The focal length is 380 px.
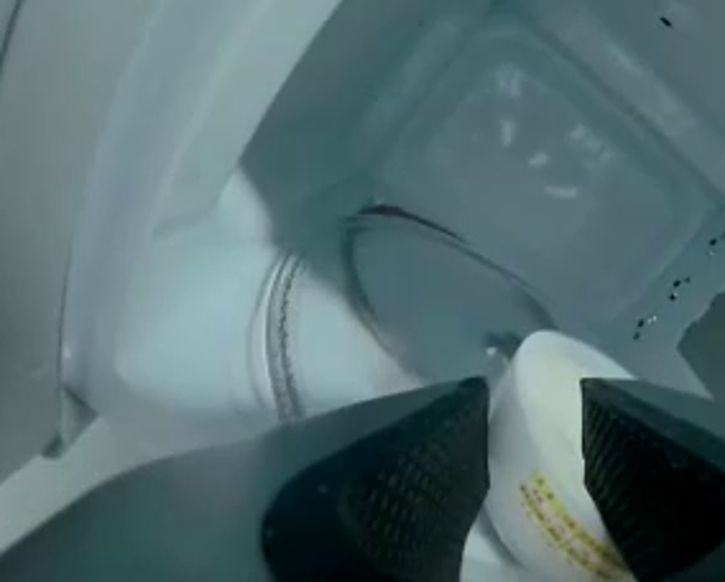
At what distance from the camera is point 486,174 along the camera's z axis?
11.66 inches

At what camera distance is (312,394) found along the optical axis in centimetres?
12.8

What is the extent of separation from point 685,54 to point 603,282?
0.232 meters

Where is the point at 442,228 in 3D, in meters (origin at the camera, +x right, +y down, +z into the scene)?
(0.061, -0.048, 0.303)

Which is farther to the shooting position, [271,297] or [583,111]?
[583,111]

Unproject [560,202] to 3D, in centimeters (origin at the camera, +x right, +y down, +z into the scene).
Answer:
(16.2, -7.1, 29.0)

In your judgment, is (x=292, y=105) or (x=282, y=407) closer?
(x=282, y=407)

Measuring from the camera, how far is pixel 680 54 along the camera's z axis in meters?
0.122

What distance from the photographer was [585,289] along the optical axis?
0.316 metres

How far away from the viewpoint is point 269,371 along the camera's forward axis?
128 millimetres

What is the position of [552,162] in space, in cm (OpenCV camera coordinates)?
(15.0, -10.3, 27.6)

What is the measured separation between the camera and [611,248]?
0.964ft

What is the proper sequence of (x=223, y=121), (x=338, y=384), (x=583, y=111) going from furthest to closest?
(x=583, y=111), (x=338, y=384), (x=223, y=121)

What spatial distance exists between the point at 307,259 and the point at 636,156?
271mm

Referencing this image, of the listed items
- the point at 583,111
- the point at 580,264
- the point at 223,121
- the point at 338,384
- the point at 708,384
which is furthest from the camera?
the point at 580,264

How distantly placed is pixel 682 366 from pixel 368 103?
299 mm

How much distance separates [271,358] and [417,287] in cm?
11.0

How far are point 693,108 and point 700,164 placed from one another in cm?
7.1

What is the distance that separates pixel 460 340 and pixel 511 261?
149 mm

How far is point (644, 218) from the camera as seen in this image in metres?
0.272

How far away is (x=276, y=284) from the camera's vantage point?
15.8 centimetres

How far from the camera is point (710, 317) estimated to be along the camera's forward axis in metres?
0.215

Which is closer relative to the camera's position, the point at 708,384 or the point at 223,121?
the point at 223,121
